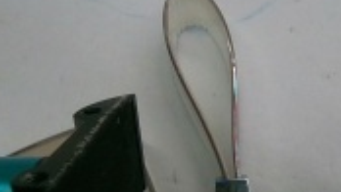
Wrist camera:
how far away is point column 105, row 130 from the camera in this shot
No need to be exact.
Approximately 9 cm.
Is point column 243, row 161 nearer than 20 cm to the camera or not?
Yes.
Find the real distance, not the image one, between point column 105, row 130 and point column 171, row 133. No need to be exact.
Approximately 5 cm.
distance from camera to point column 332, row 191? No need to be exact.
Approximately 12 cm.
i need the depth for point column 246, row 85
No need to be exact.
Approximately 14 cm.
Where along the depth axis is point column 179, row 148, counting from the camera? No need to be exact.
Approximately 13 cm.
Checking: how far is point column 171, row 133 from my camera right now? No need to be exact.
Approximately 14 cm.
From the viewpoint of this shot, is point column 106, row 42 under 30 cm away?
Yes.
